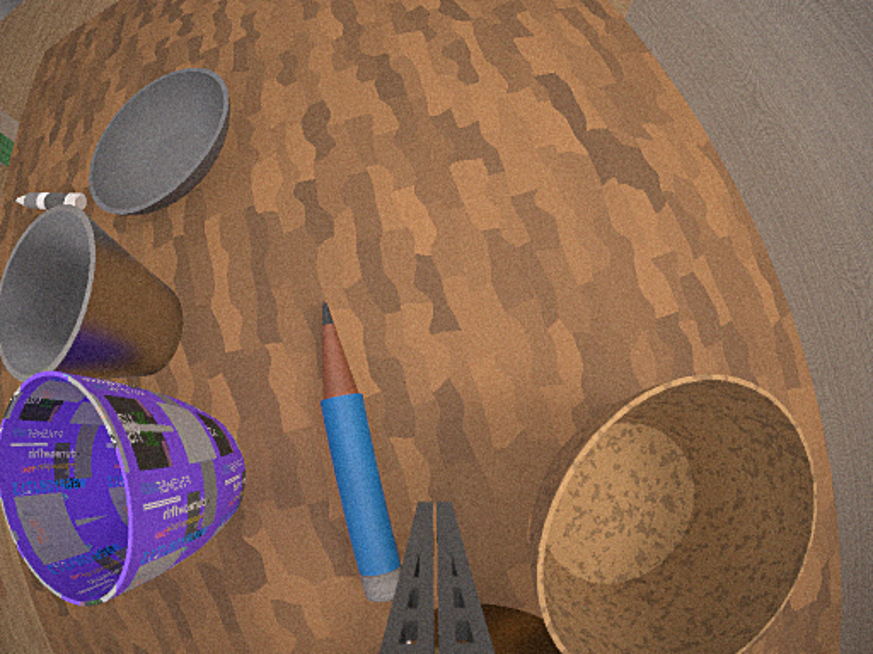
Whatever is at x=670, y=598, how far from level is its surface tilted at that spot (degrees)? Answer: 76 deg
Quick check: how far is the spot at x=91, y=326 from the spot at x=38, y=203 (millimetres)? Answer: 207 mm
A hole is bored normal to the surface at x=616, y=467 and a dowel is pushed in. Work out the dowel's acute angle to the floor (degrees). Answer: 90 deg
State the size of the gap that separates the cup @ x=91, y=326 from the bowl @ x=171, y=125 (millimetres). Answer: 24 mm
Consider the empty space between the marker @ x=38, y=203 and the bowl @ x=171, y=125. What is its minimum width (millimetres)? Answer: 36 mm
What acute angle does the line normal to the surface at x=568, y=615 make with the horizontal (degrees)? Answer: 11 deg
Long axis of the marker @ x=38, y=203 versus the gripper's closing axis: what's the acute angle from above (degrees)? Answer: 12 deg
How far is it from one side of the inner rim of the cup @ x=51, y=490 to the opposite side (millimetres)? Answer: 76 mm
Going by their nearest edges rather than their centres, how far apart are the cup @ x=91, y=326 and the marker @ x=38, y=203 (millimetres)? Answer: 86 mm
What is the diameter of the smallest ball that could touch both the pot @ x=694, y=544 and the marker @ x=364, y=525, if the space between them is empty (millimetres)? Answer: 57 mm
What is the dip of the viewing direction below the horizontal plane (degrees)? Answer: 78 deg
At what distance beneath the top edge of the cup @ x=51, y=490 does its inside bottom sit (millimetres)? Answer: 92 mm
